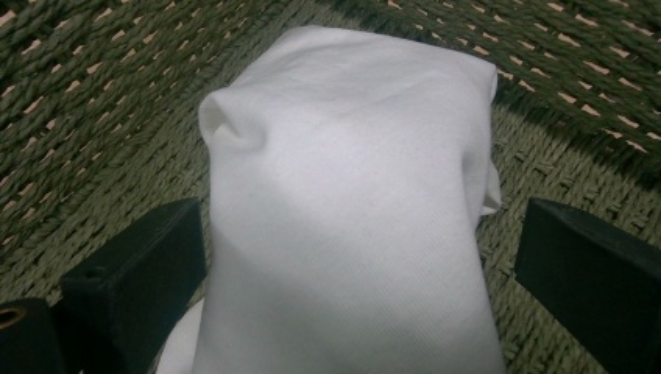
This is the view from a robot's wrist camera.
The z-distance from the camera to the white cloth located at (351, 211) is 0.075 m.
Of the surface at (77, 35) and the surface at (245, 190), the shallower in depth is the surface at (245, 190).
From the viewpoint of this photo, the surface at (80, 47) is 0.124 m away.
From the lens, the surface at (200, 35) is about 0.164 m away.
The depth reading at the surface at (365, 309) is 0.070 m.
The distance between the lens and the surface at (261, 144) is 0.084 m.
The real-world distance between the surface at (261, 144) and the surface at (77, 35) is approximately 0.092 m.
